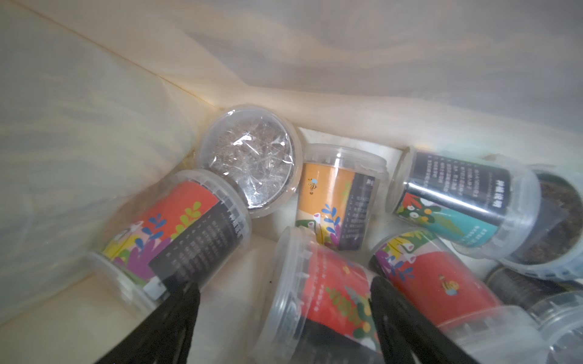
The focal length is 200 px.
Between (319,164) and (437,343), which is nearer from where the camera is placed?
(437,343)

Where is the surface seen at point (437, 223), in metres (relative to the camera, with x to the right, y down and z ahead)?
(0.108, 0.031, 0.145)

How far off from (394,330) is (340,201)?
83mm

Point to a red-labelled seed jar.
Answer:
(328, 293)

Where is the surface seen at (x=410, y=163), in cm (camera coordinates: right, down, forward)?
(9.3, -0.9, 15.0)

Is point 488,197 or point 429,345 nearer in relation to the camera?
point 429,345

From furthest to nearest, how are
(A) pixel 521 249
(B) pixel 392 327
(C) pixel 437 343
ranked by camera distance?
(A) pixel 521 249 → (B) pixel 392 327 → (C) pixel 437 343

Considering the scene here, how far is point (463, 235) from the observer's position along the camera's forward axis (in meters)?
0.140

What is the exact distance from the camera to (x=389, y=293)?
81 mm

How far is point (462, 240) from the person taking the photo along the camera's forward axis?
14.2cm

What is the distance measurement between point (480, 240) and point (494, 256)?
0.014 metres

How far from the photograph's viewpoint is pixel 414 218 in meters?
0.153

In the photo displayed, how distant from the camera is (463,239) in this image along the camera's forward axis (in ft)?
0.464

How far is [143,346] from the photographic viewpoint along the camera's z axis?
6.2cm

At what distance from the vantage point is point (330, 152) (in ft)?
0.514

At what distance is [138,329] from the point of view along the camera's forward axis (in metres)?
0.066

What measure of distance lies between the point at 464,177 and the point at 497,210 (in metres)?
0.025

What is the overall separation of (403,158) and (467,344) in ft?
0.374
